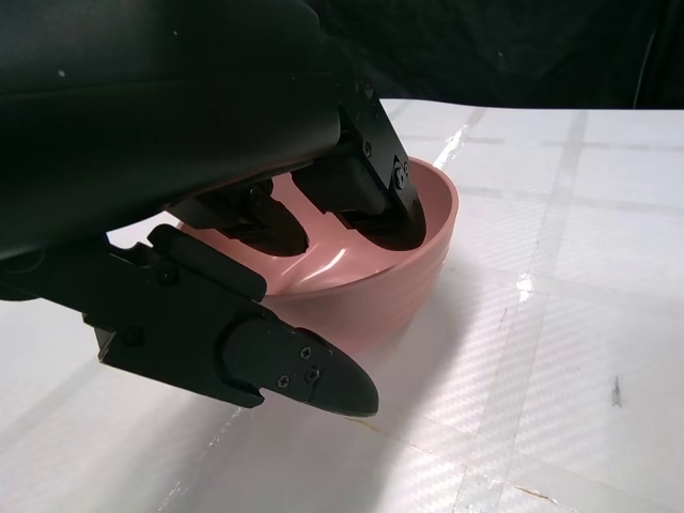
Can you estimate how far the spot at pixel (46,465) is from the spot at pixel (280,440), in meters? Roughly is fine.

Around 0.10 meters.

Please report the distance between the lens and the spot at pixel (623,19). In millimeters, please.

550 millimeters or so.

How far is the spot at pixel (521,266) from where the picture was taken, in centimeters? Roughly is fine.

It's 23 centimeters away.

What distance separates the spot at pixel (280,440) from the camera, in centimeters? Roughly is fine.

It's 16 centimeters away.

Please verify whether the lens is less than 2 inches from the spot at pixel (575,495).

no

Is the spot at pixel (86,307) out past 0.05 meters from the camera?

yes

